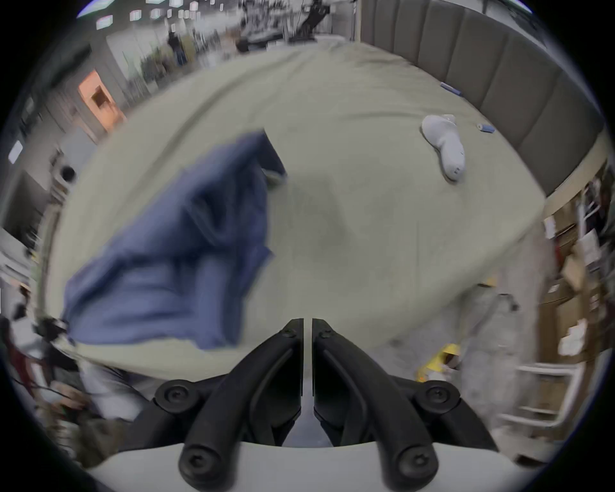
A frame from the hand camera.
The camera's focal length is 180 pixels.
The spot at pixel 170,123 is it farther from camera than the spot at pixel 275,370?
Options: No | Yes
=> Yes
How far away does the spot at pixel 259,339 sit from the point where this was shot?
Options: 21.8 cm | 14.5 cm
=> 14.5 cm
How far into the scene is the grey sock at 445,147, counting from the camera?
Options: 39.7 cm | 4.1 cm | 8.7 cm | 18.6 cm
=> 18.6 cm
